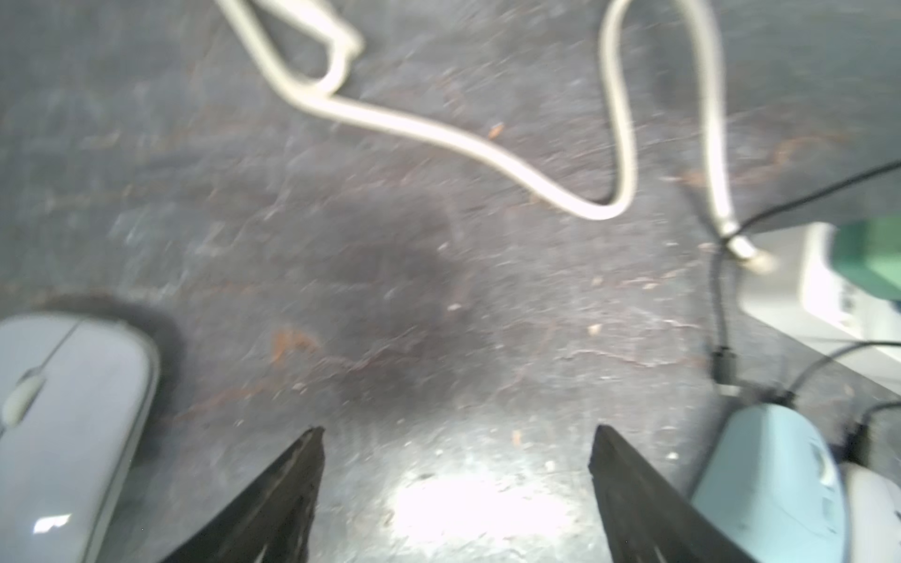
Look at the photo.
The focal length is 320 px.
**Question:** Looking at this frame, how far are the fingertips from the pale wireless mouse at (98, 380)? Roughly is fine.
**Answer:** Approx. 12 centimeters

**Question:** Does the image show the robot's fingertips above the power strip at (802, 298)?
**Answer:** No

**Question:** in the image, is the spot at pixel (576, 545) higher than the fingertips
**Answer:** No

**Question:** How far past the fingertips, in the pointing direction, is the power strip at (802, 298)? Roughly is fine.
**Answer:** Approx. 7 centimeters

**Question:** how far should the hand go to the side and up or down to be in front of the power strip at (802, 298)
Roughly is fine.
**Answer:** 18 centimeters right; 1 centimeter up

